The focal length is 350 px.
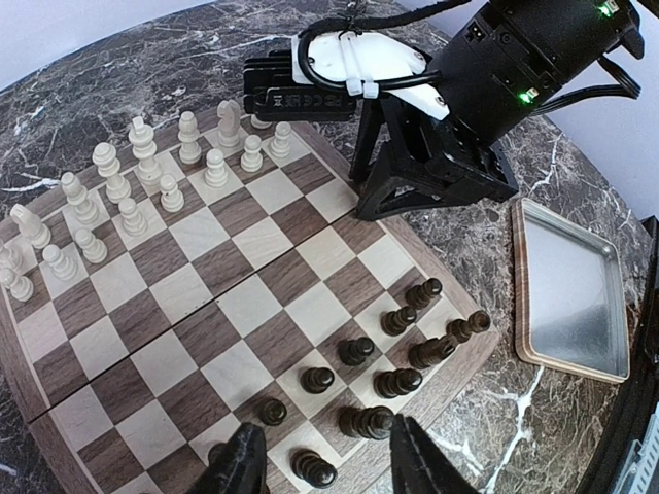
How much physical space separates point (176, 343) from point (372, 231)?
14.8 centimetres

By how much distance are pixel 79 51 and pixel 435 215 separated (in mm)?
446

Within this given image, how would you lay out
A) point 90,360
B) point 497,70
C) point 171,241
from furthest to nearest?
point 171,241
point 90,360
point 497,70

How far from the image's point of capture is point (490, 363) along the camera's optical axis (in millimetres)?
247

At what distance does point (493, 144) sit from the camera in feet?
0.58

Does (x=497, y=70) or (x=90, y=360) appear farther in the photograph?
(x=90, y=360)

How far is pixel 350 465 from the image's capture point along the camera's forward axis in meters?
0.17

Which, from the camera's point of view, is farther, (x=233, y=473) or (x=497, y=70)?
(x=497, y=70)

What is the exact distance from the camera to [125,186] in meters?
0.21

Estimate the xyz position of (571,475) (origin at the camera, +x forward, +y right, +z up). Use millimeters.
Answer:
(211, 221, -200)

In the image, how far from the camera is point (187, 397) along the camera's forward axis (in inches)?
6.80

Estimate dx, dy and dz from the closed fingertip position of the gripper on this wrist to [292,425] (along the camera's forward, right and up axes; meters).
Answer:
(0.086, -0.018, -0.044)

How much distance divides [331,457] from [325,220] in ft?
0.50

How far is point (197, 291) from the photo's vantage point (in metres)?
0.20

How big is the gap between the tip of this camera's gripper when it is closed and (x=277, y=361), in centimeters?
10.5

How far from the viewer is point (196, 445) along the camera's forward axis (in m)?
0.16

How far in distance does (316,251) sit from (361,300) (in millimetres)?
43

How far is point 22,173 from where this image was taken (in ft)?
0.76

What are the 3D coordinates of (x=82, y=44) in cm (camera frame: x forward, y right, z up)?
(33.5, -31.1, 26.6)

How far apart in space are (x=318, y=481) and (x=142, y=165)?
213 mm

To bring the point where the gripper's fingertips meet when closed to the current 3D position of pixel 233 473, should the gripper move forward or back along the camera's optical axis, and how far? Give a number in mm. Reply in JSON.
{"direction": "back", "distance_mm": 29}

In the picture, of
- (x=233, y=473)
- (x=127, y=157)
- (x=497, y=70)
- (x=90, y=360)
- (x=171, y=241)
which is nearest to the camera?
(x=233, y=473)

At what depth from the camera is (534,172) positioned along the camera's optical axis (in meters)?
0.37

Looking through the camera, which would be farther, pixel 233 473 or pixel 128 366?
pixel 128 366

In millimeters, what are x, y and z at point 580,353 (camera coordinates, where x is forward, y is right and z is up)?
(268, 251, -101)

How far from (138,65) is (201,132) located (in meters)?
0.16

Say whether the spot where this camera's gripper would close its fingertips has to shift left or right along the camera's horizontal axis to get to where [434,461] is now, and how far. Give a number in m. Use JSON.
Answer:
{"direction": "right", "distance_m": 0.022}
